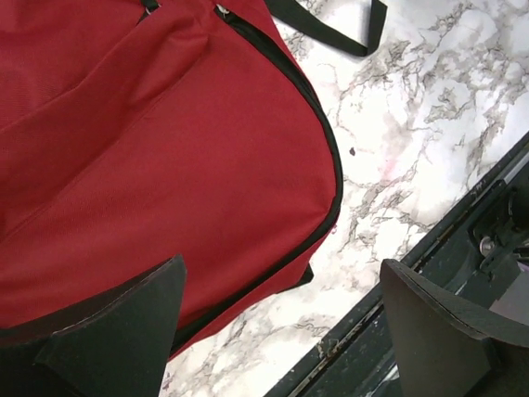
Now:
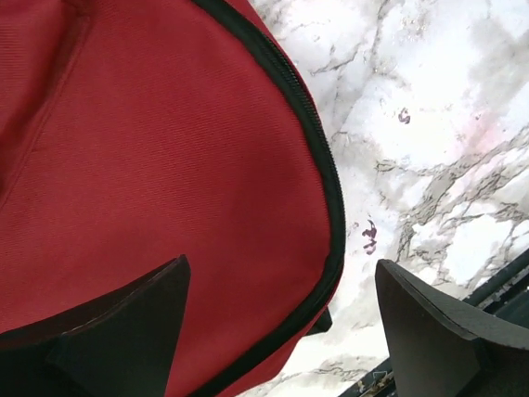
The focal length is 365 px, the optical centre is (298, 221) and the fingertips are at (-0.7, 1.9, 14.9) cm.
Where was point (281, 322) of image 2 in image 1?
[295, 247]
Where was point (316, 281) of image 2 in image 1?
[324, 213]
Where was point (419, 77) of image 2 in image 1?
[359, 132]
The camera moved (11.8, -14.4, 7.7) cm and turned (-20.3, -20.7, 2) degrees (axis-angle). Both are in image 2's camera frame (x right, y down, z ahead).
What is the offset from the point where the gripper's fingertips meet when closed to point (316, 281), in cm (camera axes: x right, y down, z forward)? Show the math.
Same point in image 1: (324, 213)
Lens distortion: small
With the camera's turn undone = (324, 213) rotated by (20.3, 20.7, -2) degrees = (473, 63)
Disparity in y = 63 - 281 = -218 px
Pixels from centre = 63 - 221 = -158 px
Depth = (focal length × move down - pixels from centre × move ahead) / disparity = (365 × (-14.4) - (-158) × 7.7) / (-218) = (-5256 - (-1216.6)) / (-218) = -4039.4 / (-218) = 18.5 cm
Right of the camera = (x - centre x) × depth / focal length = (316 - 298) × 18.5 / 365 = 0.9 cm
Down from the camera = (y - centre y) × depth / focal length = (281 - 221) × 18.5 / 365 = 3.0 cm
Offset = (right, down, depth) - fingertips = (0.9, 3.0, 18.5) - (-0.7, 1.9, 14.9) = (1.6, 1.1, 3.6) cm
Between the fingers? no
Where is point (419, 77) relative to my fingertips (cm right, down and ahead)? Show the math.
Same point in image 1: (359, 132)
Lens distortion: small
With the camera's turn undone = (359, 132) rotated by (20.3, 20.7, -2) degrees = (533, -62)
Disparity in y = -62 - 77 = -139 px
Pixels from centre = -62 - 221 = -283 px
Depth = (focal length × move down - pixels from centre × move ahead) / disparity = (365 × (-14.4) - (-283) × 7.7) / (-139) = (-5256 - (-2179.1)) / (-139) = -3076.9 / (-139) = 22.1 cm
Right of the camera = (x - centre x) × depth / focal length = (419 - 298) × 22.1 / 365 = 7.3 cm
Down from the camera = (y - centre y) × depth / focal length = (77 - 221) × 22.1 / 365 = -8.7 cm
Offset = (right, down, depth) - fingertips = (7.3, -8.7, 22.1) - (-0.7, 1.9, 14.9) = (8.0, -10.6, 7.2) cm
Between the fingers? no
